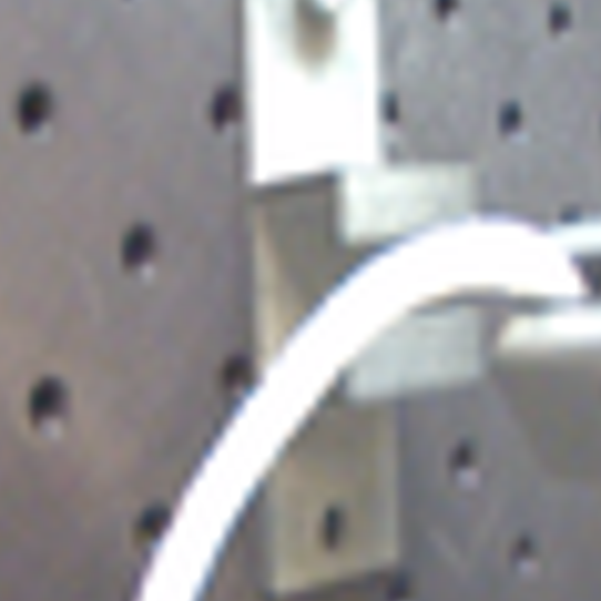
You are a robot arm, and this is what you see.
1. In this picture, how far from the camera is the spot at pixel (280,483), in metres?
Around 0.181 m.
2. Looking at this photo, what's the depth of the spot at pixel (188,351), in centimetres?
Its depth is about 17.4 cm.
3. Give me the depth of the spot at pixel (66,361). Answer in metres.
About 0.162 m from the camera.
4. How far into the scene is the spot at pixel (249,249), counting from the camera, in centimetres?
18.1 cm from the camera.
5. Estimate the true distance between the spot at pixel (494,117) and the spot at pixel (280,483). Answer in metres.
My estimate is 0.075 m.
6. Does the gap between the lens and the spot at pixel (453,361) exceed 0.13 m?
yep
